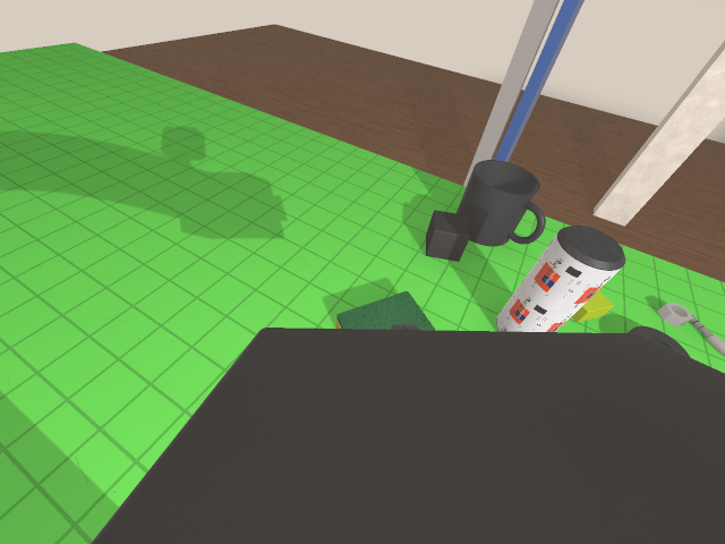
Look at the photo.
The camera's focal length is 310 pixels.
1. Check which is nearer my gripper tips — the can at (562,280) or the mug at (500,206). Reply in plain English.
Should be the can.
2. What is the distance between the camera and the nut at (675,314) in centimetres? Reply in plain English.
Depth: 37.8 centimeters.
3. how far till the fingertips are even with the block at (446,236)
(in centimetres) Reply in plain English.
That'd be 26.4 centimeters.
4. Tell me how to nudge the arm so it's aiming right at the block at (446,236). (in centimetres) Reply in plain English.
Go 9.2 centimeters right and 1.5 centimeters up.
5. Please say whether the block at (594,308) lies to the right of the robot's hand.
Yep.
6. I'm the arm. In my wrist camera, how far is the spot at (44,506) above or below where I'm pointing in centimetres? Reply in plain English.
I'd say 14.8 centimeters down.
